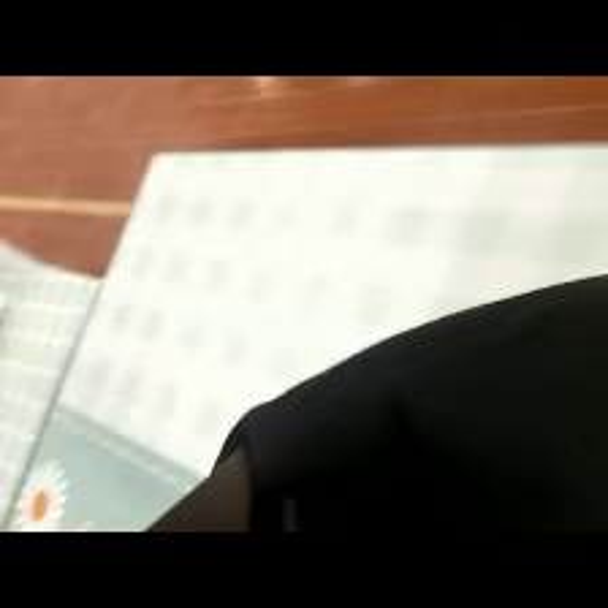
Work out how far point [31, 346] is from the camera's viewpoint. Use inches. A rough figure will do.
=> Close to 37 in.
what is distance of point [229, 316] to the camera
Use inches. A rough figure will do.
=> I'd estimate 28 in.
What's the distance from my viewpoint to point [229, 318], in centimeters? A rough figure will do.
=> Estimated at 70 cm.
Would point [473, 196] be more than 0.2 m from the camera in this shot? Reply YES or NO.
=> YES
